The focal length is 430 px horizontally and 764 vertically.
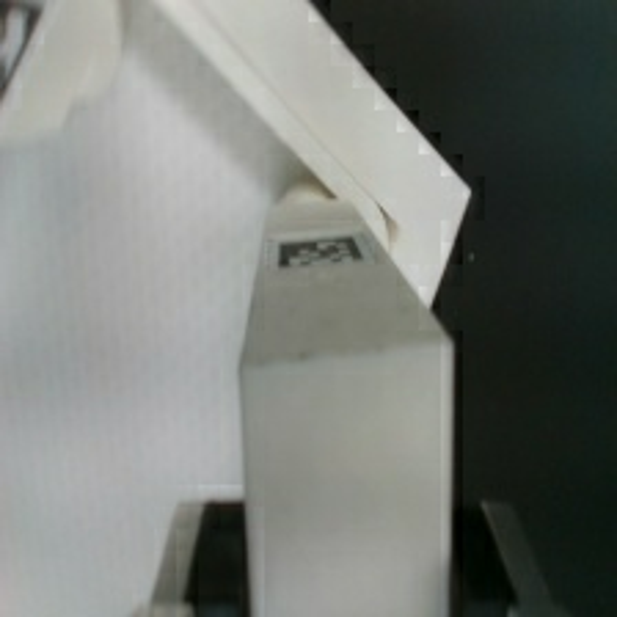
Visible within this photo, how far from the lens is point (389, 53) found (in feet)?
0.60

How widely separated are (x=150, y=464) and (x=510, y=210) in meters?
0.18

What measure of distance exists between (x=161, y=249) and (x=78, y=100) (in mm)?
44

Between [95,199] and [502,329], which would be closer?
[95,199]

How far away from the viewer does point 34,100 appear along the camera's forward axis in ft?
0.56

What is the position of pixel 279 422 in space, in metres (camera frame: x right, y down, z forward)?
(-0.005, 0.010, 0.066)

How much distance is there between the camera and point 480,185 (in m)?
0.20

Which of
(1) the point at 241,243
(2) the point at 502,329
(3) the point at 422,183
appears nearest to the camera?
(3) the point at 422,183

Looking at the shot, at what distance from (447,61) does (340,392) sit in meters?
0.15

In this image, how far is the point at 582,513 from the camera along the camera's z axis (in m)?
0.23

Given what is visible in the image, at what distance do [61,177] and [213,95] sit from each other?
0.209ft

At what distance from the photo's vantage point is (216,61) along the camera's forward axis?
15.5cm

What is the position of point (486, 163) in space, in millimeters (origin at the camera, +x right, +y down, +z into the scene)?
(78, -35, 196)

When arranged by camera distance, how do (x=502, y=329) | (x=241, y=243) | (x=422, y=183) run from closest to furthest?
(x=422, y=183) < (x=241, y=243) < (x=502, y=329)

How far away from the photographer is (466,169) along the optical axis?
195 millimetres

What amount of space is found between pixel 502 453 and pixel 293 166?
133mm

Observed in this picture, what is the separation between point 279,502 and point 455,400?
6.44 inches

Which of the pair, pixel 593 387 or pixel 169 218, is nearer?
pixel 169 218

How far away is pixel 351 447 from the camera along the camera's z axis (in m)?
0.07

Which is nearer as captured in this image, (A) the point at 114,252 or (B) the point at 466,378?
(A) the point at 114,252

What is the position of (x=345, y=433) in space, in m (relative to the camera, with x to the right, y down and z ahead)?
(0.005, 0.011, 0.067)

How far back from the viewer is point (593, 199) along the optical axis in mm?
204

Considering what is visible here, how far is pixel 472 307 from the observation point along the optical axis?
20.6 cm
